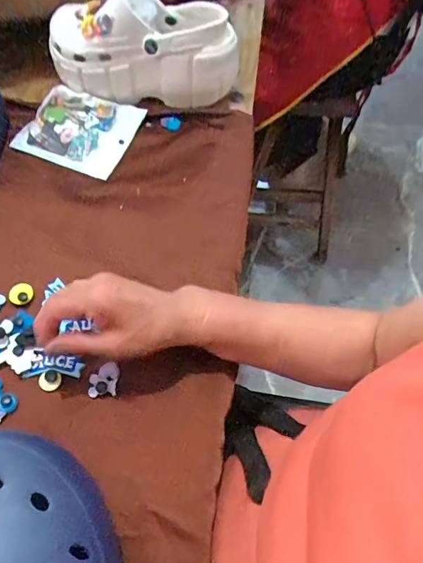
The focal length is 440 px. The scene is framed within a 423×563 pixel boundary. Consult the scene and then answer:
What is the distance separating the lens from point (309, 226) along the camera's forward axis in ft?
3.997

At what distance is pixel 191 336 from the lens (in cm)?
35.8

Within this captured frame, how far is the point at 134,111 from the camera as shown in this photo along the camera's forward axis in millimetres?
575

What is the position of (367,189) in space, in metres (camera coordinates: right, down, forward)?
(0.427, -0.247, 1.317)

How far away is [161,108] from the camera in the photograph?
1.914ft

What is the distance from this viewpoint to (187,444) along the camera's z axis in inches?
14.23

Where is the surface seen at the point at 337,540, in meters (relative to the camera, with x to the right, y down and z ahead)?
(0.065, 0.135, 0.220)

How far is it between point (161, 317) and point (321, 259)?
0.978 meters

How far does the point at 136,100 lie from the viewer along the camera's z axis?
1.944ft

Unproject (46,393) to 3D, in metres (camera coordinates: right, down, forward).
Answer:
(-0.153, 0.103, 0.382)

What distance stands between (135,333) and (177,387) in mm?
80

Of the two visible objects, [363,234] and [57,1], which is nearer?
[57,1]

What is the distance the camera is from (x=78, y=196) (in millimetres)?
528

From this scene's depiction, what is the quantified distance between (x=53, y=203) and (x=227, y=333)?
11.54 inches

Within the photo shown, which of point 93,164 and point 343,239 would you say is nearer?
point 93,164

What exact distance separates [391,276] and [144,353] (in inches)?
41.62

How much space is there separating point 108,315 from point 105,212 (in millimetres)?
219

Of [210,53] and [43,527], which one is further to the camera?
[210,53]

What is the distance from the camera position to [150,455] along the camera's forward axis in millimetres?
354

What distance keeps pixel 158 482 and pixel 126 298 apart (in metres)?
0.155

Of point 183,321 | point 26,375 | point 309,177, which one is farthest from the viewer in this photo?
point 309,177

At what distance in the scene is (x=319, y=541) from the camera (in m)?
0.230

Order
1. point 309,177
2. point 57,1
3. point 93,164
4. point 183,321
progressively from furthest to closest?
1. point 309,177
2. point 57,1
3. point 93,164
4. point 183,321
